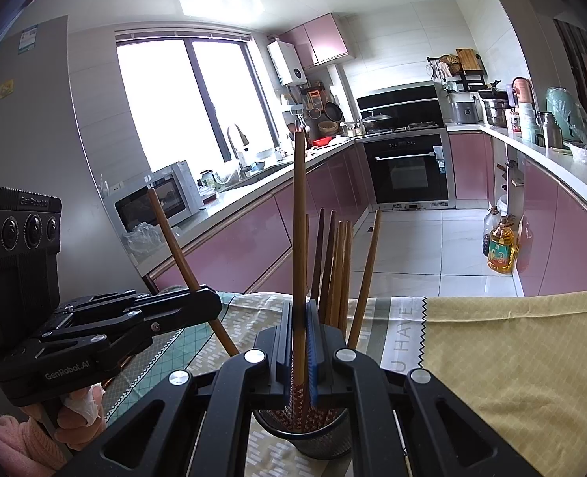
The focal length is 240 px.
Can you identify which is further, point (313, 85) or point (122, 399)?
point (313, 85)

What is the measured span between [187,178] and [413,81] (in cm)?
247.3

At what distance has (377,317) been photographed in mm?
319

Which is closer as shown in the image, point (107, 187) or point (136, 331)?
point (136, 331)

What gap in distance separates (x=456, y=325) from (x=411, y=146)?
2.116 meters

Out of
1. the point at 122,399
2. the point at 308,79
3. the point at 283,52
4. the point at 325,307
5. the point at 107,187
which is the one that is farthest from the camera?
the point at 308,79

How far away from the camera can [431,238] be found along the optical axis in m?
1.701

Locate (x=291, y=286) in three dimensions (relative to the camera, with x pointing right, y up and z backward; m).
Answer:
(-0.011, -0.253, -1.275)

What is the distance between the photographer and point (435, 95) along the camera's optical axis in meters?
1.855

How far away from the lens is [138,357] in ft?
1.274

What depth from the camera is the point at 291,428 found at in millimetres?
141

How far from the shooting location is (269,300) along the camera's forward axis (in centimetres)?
42.4

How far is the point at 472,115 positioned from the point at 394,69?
984 mm

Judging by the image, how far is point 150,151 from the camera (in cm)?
126.6

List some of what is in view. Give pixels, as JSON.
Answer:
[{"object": "black mesh cylindrical holder", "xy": [307, 431]}]

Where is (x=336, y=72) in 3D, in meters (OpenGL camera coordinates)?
(0.479, 1.914, -2.283)

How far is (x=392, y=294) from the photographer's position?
1.358 metres

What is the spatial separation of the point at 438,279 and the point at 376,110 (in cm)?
185.3
